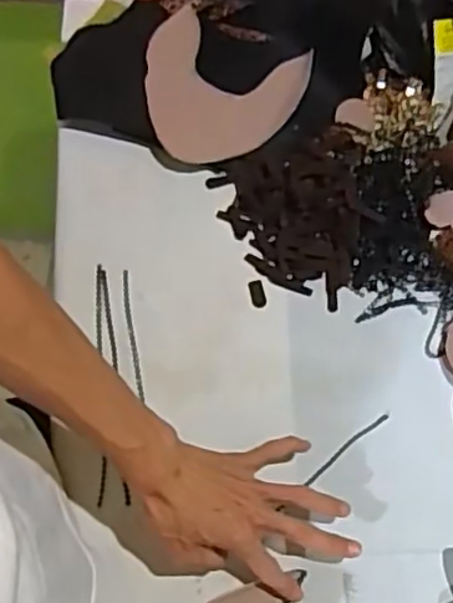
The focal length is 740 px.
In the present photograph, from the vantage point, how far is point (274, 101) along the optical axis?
78.5cm

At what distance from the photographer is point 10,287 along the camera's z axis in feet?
1.355

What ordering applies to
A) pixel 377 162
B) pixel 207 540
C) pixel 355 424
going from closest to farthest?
pixel 207 540, pixel 355 424, pixel 377 162

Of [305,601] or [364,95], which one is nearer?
[305,601]

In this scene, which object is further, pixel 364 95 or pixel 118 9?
pixel 118 9

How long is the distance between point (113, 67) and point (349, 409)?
0.429 m

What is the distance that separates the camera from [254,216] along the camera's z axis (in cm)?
74.2

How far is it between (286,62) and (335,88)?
0.060m

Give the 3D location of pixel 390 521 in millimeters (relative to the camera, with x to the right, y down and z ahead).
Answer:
(143, 193, 633)

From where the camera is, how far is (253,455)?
0.598m

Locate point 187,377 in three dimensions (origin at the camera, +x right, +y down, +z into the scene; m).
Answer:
(-0.037, 0.072, 0.693)

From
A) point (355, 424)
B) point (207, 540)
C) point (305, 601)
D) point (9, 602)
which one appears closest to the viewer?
point (9, 602)

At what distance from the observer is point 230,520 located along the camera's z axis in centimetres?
55.0

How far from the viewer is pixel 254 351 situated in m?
0.703

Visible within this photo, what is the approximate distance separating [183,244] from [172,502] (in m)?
0.290

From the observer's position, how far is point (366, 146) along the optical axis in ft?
2.497

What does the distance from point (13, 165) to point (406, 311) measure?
76.7 cm

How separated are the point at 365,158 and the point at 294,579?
0.410 metres

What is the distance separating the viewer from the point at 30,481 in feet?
1.814

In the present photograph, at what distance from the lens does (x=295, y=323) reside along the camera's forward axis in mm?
712

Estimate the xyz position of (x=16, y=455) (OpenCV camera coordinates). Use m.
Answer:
(-0.159, 0.118, 0.560)

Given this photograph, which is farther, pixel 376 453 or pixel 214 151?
pixel 214 151

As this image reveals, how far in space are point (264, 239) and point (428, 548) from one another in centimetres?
32.8
